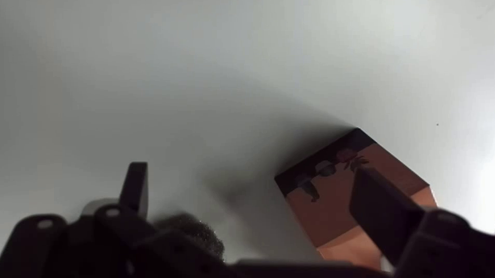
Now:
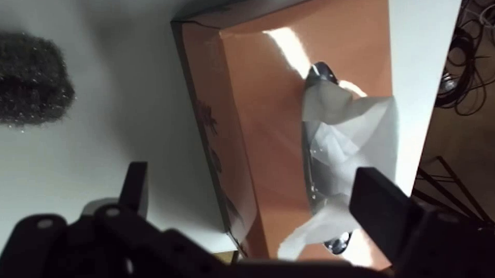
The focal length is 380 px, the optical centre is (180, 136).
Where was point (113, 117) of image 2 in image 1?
[247, 239]
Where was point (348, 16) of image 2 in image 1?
hidden
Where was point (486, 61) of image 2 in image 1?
out of view
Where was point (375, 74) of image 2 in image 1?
hidden
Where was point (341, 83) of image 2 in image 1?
hidden
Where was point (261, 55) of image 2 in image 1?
[347, 251]
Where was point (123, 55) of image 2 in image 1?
[246, 205]
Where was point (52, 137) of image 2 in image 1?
hidden
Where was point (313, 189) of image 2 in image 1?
out of view
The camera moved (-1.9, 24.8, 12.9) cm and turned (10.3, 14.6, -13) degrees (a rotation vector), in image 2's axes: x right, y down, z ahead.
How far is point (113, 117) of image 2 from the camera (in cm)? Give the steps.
Same point in image 1: (247, 239)
Lens distortion: small
With the camera's turn undone = (247, 239) rotated by (-10.3, -14.6, 13) degrees = (117, 318)
Parallax in y = 318 - 117 = 201 px
Pixels from centre = 318 - 136 = 182 px
Depth = (focal length × move down - pixels from centre × move ahead) / parallax = (380 × 24.8 - 182 × 12.9) / 201 = (9424 - 2347.8) / 201 = 7076.2 / 201 = 35.2 cm
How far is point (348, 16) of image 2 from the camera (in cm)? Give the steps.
Same point in image 1: hidden, so can't triangulate
Depth by eye ≈ 23.9 cm
